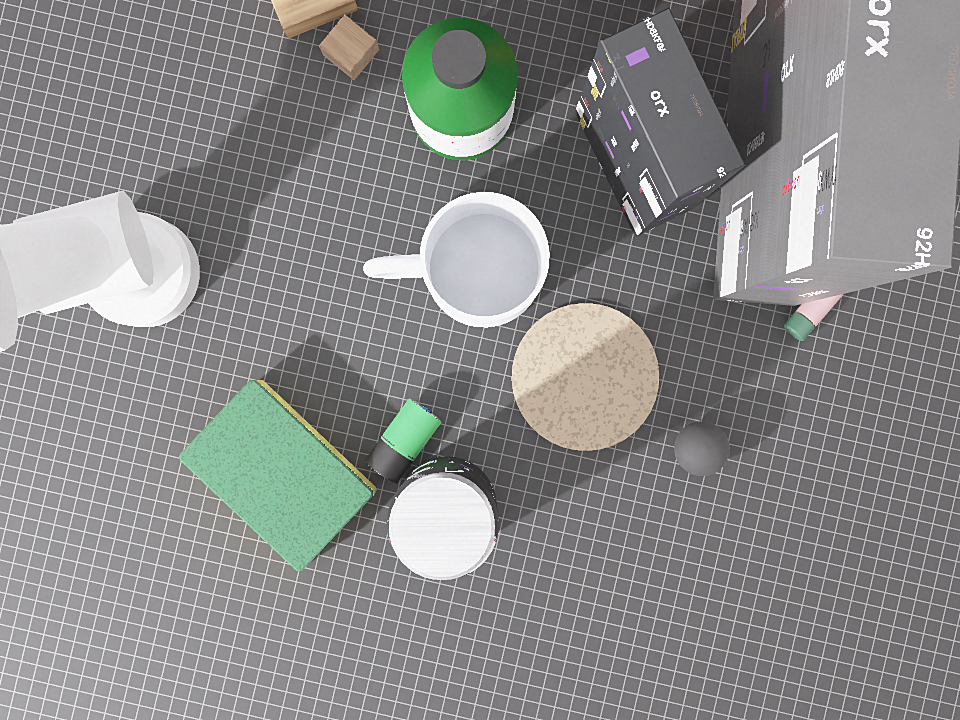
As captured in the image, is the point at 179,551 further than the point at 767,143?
Yes

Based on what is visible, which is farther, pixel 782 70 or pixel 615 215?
pixel 615 215

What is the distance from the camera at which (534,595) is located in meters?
0.867

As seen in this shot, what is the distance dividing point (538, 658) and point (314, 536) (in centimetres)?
16.8

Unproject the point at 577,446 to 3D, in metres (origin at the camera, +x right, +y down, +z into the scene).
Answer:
(0.064, 0.056, 0.865)

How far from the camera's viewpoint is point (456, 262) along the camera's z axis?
867 mm

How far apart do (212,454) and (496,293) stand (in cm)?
20.9

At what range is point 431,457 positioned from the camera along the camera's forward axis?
86.9 centimetres

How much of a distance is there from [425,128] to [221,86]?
16.0 cm

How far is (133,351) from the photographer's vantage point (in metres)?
0.870

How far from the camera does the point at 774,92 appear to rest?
2.376 ft

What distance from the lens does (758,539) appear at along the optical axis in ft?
2.848

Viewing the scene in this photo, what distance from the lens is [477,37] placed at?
2.402 ft

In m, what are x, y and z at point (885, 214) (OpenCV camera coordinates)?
(0.177, -0.063, 0.579)

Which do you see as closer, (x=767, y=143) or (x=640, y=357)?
(x=767, y=143)

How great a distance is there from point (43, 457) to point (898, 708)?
582mm

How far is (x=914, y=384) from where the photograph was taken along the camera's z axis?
2.853 ft
